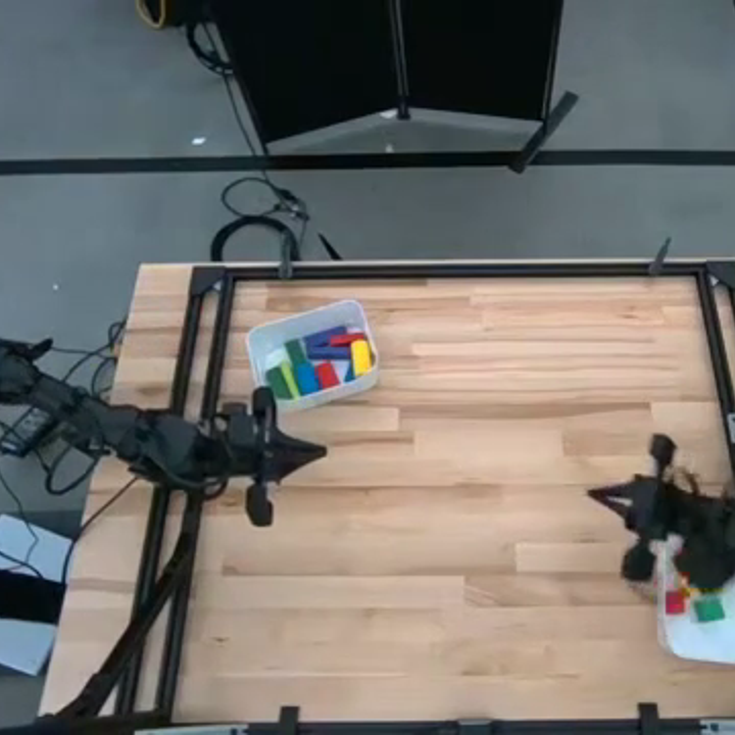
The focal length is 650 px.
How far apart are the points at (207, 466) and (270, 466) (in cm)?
8.1
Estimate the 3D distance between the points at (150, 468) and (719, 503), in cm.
73.9
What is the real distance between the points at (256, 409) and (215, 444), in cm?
7.0
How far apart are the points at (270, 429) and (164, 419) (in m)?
0.14
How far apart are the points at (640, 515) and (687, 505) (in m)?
0.07
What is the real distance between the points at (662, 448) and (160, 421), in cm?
61.8
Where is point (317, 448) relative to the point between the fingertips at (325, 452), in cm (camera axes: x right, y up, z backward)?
-1.0, 0.6, 0.6
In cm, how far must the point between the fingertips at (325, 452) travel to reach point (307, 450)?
2.5
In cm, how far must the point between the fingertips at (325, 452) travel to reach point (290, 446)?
4.7
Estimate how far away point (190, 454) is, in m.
0.81
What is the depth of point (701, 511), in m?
0.77
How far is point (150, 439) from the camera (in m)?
0.78
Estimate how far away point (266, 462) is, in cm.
85.7
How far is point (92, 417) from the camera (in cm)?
85.3
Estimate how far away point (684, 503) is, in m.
0.78
